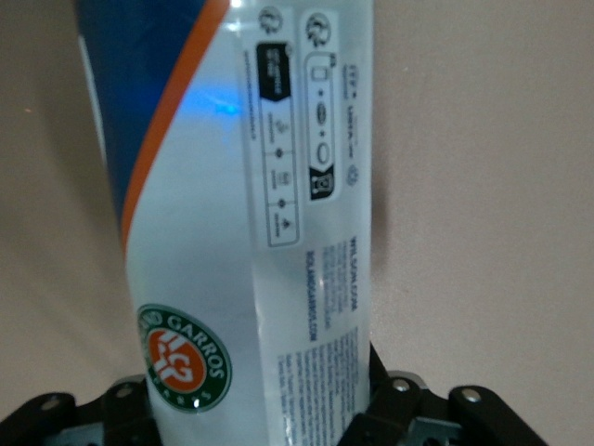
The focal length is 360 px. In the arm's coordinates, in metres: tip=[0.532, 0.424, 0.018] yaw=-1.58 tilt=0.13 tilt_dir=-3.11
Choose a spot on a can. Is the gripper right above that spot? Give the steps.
Can: at (232, 106)
Where the gripper would land: (277, 331)
Offset right in the picture ≈ -0.003 m
Offset up in the picture ≈ 0.103 m
Picture right, in the arm's axes = (cos(yaw), sin(yaw)) = (cos(-1.58), sin(-1.58)) = (-0.009, -1.000)
Picture up, in the arm's axes = (-sin(yaw), cos(yaw)) = (1.000, -0.009)
Move = offset right × picture right + offset up × picture up = -0.003 × (-0.009, -1.000) + 0.103 × (1.000, -0.009) = (0.103, 0.002) m
Target = tip + move = (0.532, 0.424) + (0.103, 0.002) = (0.635, 0.426) m
Distance to move = √(0.103² + 0.002²) = 0.103 m
Lined up (within 0.02 m)? 0.103 ≥ 0.02, so no
